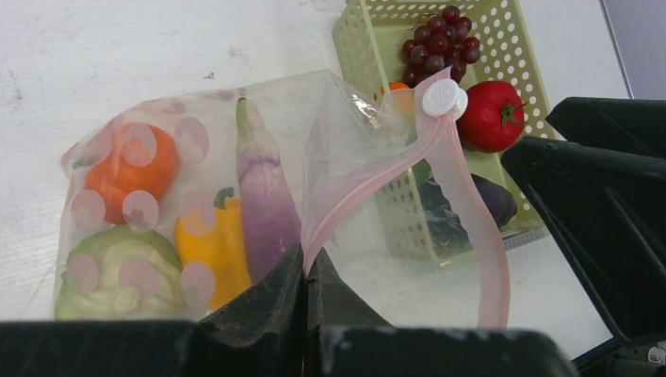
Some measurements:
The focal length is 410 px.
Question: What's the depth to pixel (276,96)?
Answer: Roughly 42.4 cm from the viewpoint.

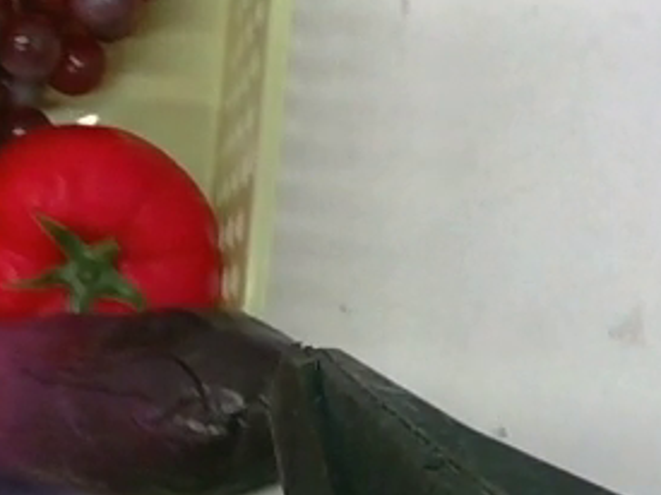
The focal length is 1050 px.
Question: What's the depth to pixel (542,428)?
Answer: Roughly 36.7 cm from the viewpoint.

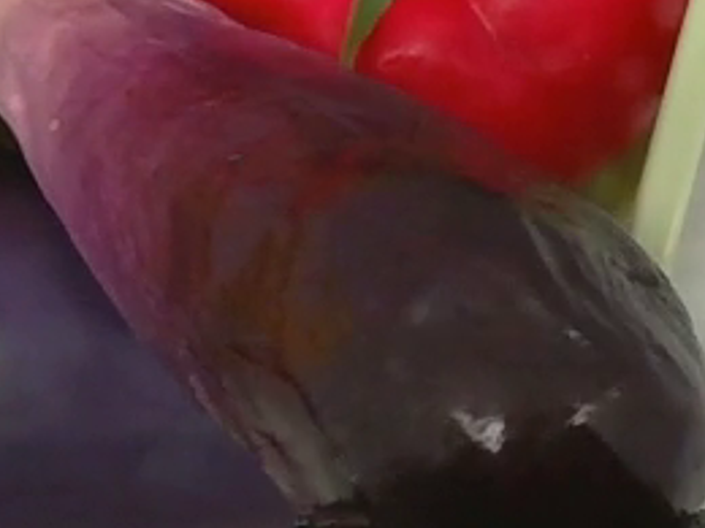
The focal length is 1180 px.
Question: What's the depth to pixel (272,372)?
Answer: Roughly 12.0 cm from the viewpoint.

